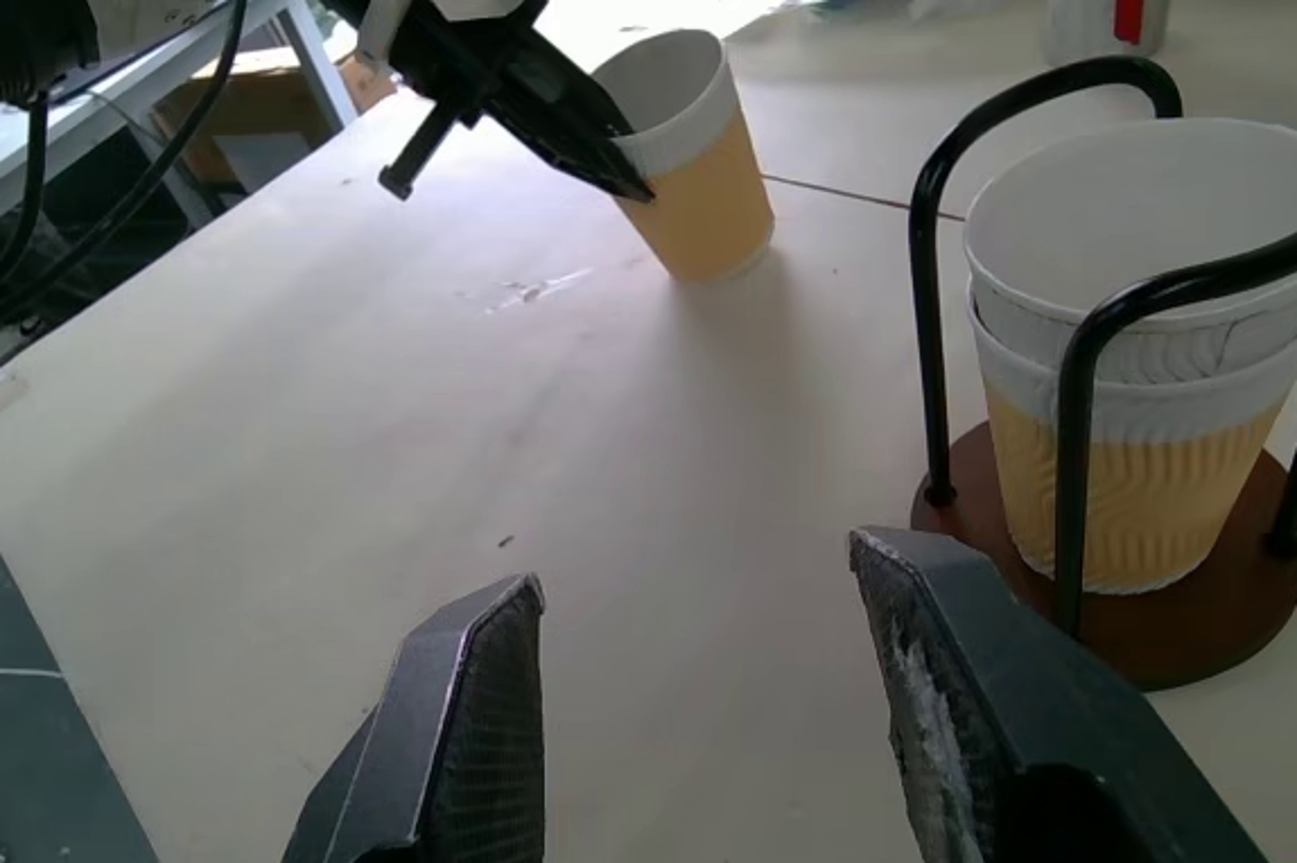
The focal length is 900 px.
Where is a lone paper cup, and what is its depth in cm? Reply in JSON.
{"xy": [690, 152], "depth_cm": 35.4}
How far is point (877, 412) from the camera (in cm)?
32.0
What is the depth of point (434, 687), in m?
0.07
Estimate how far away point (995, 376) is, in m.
0.20
